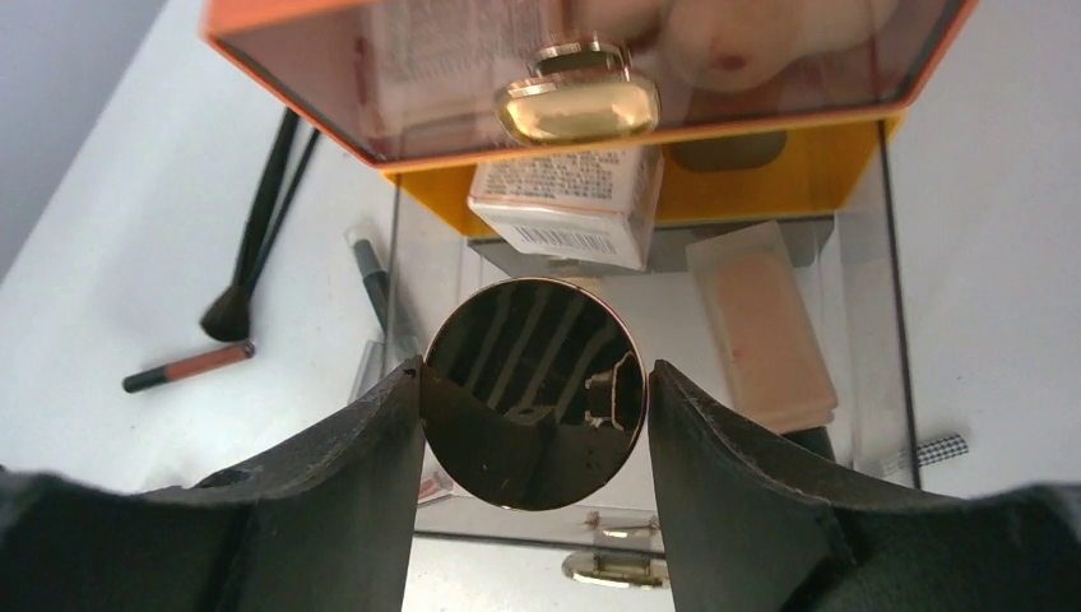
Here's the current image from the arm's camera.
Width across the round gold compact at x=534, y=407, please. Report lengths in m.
It measures about 0.054 m.

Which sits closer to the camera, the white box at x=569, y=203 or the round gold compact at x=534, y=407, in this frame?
The round gold compact is in front.

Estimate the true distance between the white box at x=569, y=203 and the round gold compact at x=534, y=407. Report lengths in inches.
Around 2.9 in, point to point.

